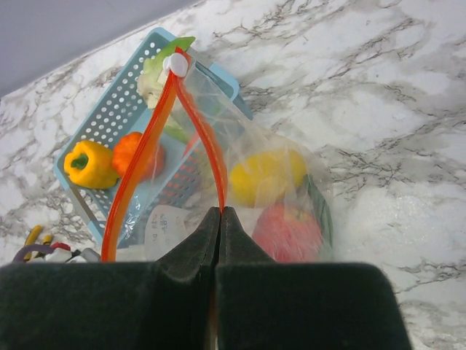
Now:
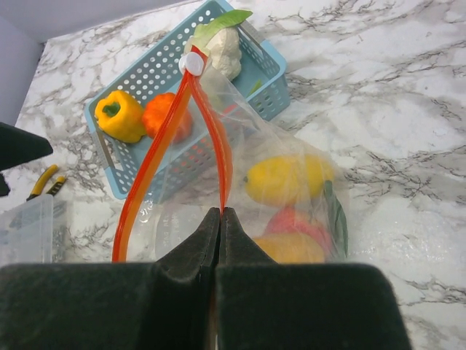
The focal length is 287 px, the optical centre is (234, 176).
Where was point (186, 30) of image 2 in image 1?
[135, 67]
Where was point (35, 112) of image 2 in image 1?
[5, 175]
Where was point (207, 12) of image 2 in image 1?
[152, 44]
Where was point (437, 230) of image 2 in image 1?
[417, 212]
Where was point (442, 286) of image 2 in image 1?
[433, 266]
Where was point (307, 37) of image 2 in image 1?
[255, 47]
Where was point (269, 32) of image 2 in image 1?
[218, 48]
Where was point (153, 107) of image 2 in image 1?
[120, 151]
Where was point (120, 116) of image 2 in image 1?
[90, 166]
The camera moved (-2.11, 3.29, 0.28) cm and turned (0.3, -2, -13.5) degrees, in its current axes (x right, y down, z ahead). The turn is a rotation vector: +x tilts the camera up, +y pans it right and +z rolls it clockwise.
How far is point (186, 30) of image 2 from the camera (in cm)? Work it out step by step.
Same point in image 1: (135, 67)
Lens distortion: small
With the camera's turn undone = (135, 67) rotated by (-0.3, 2, 13.5) degrees = (174, 51)
Shift in y = 51 - 30 = 21 px
Pixels from centre = 51 - 176 = -125 px
Depth = (focal length * move down - pixels from centre * move ahead) / shift = (287 * 3.29 - (-125) * 0.28) / 21 = (944.23 - (-35)) / 21 = 979.23 / 21 = 46.6 cm
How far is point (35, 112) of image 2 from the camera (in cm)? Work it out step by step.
Same point in image 1: (5, 175)
Lens distortion: small
With the camera's turn undone = (5, 175) rotated by (-0.3, 2, 13.5) degrees = (27, 126)
Shift in y = 126 - 112 = 14 px
Pixels from centre = 126 - 176 = -50 px
Depth = (focal length * move down - pixels from centre * move ahead) / shift = (287 * 3.29 - (-50) * 0.28) / 14 = (944.23 - (-14)) / 14 = 958.23 / 14 = 68.4 cm
